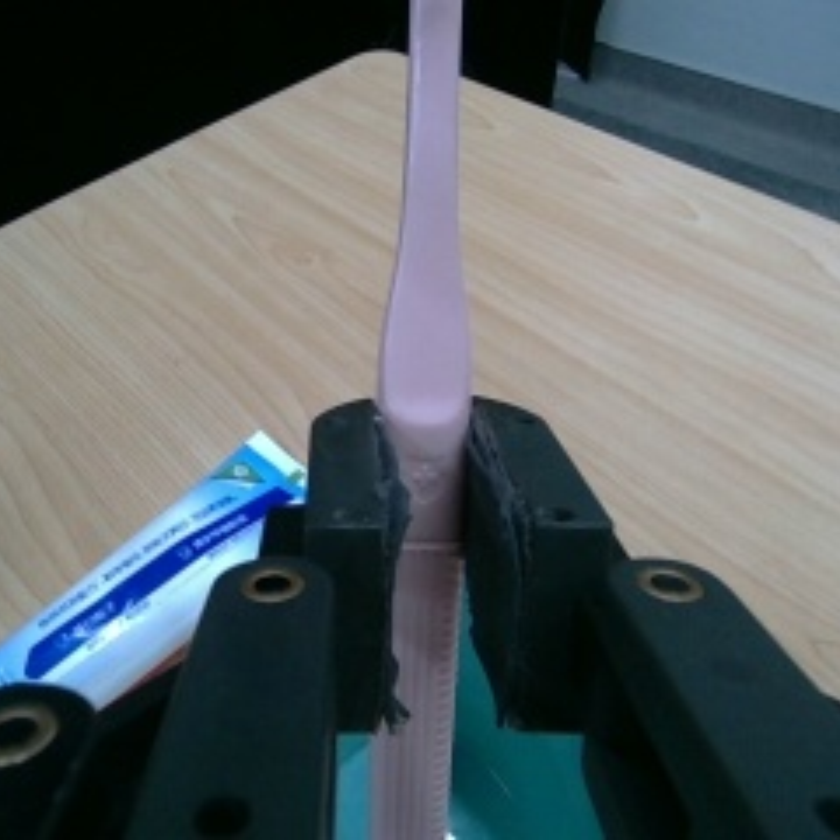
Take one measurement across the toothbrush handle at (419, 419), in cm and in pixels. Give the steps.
True size: about 1.0 cm
Edge pixels: (382, 419), (466, 420)
Size in pixels = sqrt((466 - 382)^2 + (420 - 419)^2) = 84 px
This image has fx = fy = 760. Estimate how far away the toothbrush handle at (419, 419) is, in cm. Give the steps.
Distance = focal length * true size / size in pixels = 760 * 1.0 / 84 = 9.0 cm
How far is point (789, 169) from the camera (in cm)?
144.7
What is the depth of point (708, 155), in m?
1.48
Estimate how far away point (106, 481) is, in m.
0.32
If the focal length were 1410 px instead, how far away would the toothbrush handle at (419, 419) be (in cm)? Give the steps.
Distance = focal length * true size / size in pixels = 1410 * 1.0 / 84 = 16.8 cm
